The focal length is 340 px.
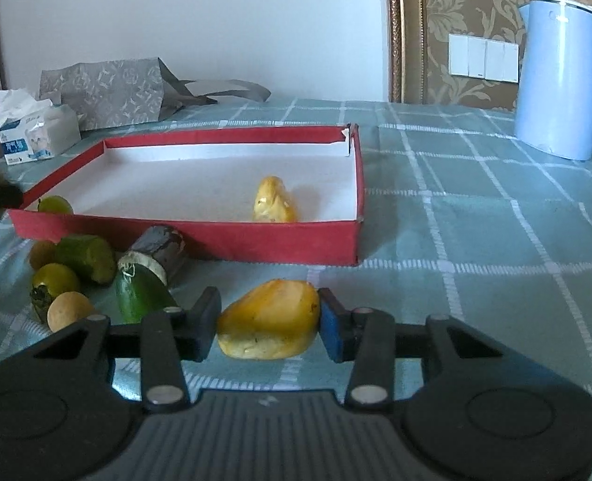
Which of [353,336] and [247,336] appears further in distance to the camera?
[247,336]

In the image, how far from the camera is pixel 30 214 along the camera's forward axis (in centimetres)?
24.4

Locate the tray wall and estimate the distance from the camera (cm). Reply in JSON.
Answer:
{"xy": [277, 241], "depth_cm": 22.2}

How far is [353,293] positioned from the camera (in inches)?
8.28

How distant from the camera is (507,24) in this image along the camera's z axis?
550 millimetres

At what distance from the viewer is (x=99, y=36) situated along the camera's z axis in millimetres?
752

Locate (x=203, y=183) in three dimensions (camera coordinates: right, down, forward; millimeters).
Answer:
(-93, -57, 340)

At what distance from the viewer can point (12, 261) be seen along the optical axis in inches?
9.26

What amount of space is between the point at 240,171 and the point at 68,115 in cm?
39.8

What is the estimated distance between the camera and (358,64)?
745 mm

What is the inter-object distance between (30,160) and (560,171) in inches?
32.21

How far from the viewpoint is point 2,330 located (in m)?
0.170

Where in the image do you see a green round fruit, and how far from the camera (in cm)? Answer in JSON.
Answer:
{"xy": [55, 206], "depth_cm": 25.5}

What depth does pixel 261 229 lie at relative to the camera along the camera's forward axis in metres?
0.216

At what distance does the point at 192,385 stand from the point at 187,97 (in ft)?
2.020

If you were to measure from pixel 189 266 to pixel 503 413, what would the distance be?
21.8 centimetres

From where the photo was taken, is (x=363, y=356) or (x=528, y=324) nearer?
(x=363, y=356)

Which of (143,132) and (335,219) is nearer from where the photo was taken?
(335,219)

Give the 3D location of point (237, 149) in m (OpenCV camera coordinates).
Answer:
(-0.067, -0.104, 0.387)
